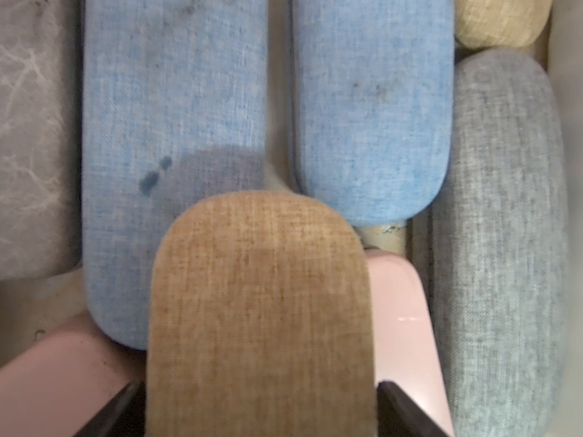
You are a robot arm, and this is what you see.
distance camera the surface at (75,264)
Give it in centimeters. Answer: 8.9 cm
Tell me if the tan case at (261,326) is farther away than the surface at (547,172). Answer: no
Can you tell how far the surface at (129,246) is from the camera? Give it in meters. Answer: 0.087 m
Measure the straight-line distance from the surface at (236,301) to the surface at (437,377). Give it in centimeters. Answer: 10.0 cm
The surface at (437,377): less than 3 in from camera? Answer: no
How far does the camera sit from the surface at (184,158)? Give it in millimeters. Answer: 92 mm
